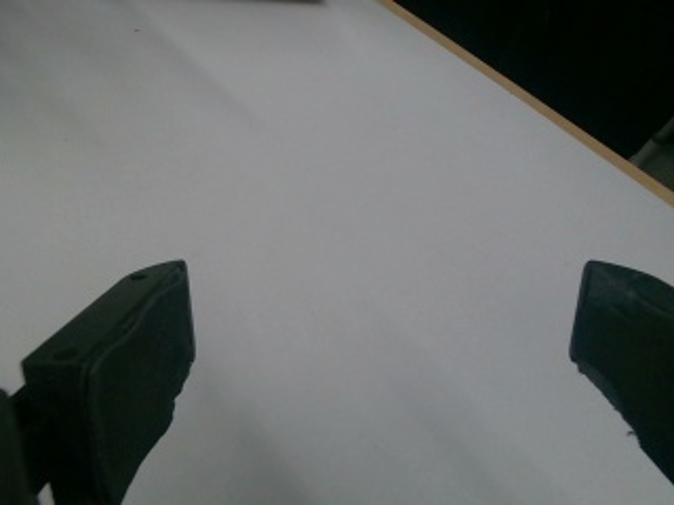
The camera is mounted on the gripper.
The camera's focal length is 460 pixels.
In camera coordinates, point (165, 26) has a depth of 30.4 cm.
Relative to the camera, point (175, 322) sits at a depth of 8.5 cm.
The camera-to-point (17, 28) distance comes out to 24.8 cm.
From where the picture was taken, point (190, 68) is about 27.6 cm away.
